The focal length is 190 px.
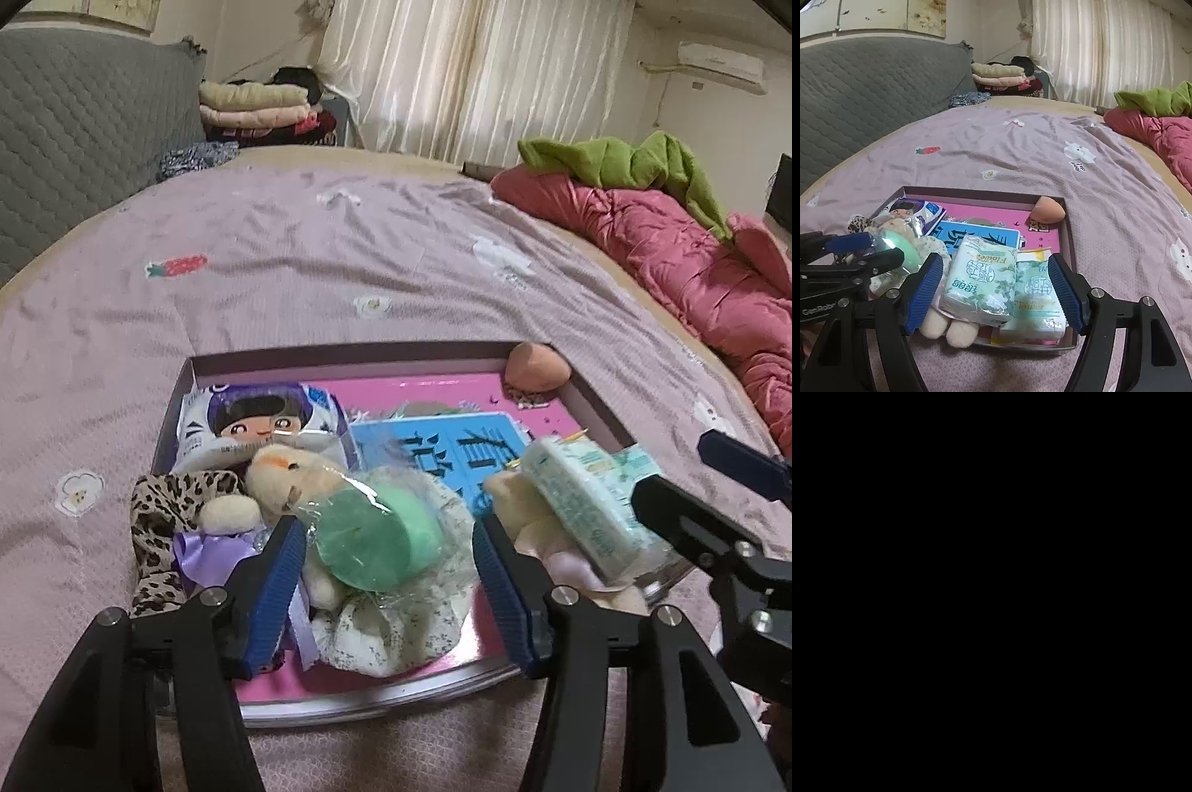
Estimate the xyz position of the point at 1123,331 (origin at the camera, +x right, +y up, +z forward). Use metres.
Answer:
(0.143, -0.148, 0.128)

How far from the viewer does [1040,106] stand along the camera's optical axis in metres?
1.078

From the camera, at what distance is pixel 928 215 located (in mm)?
264

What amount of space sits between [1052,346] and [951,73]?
154.5 cm

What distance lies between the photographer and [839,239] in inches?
5.26

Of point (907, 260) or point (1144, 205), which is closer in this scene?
point (907, 260)

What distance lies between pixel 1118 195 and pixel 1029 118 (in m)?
0.560

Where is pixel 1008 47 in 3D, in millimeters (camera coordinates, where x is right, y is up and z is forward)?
(164, 2072, 1984)

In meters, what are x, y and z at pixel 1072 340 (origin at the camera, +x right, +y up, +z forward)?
(0.065, -0.121, 0.112)

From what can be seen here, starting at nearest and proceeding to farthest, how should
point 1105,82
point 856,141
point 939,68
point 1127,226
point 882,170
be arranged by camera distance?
point 1127,226
point 882,170
point 856,141
point 939,68
point 1105,82

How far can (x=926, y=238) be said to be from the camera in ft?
0.735

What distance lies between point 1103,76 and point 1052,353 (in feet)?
9.241

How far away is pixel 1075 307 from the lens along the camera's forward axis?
0.219 feet

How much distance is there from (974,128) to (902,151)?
25.7cm

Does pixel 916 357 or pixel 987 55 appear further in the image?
pixel 987 55

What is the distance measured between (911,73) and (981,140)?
2.399 ft

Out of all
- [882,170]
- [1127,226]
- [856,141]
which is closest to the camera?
[1127,226]

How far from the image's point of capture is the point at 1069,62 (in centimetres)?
189.0

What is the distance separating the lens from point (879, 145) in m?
0.597

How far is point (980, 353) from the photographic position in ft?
0.419

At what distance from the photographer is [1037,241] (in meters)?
0.248

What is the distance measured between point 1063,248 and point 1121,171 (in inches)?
12.74

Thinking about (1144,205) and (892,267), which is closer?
(892,267)
